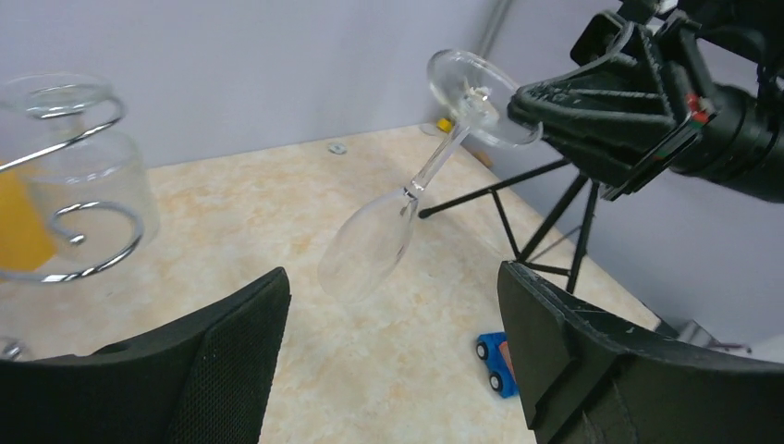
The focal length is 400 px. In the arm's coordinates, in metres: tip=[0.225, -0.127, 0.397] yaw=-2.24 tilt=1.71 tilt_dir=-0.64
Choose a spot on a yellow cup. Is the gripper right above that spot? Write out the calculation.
Yellow cup: pixel (18, 249)
Going straight down, the gripper lands: below the image
Error right in the image: about -0.258 m
Error up in the image: about 0.118 m
Image right, in the arm's axes = (cos(yaw), sin(yaw)) = (cos(-2.24), sin(-2.24)) = (-0.620, -0.784)
Image up, in the arm's axes = (-sin(yaw), cos(yaw)) = (0.784, -0.620)
Move = error right * image right + error up * image up = -0.258 * (-0.620, -0.784) + 0.118 * (0.784, -0.620) = (0.252, 0.129) m
New position = tip + move = (0.225, -0.127) + (0.252, 0.129) = (0.477, 0.002) m
Length of the move = sqrt(0.252^2 + 0.129^2) = 0.283 m
Lined up (within 0.02 m)? 0.283 >= 0.02, so no
